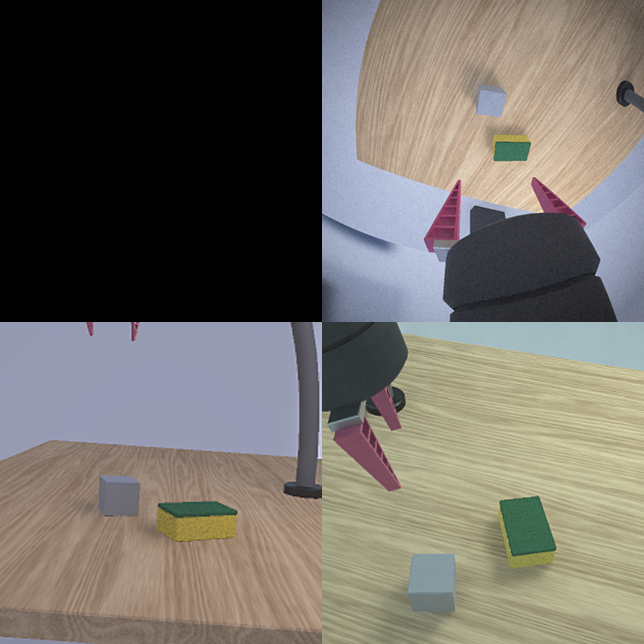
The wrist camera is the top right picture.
[request] Does the gap between the lens and the cube at (490,101) exceed 0.6 m?
[reply] No
[request] Kindly provide the distance between the sponge at (510,148) and the surface at (402,20).
[reply] 0.420 m
[request] If I'm looking through this camera, how far away is the sponge at (510,148)?
[reply] 0.413 m
[request] The surface at (338,61) further away than the surface at (399,210)?
[reply] No
[request] I'd like to know the distance between the cube at (490,101) and the surface at (369,32).
[reply] 0.344 m
[request] For this image, is the camera closer to the surface at (390,153) or not, when compared with the surface at (402,20)?
[reply] No
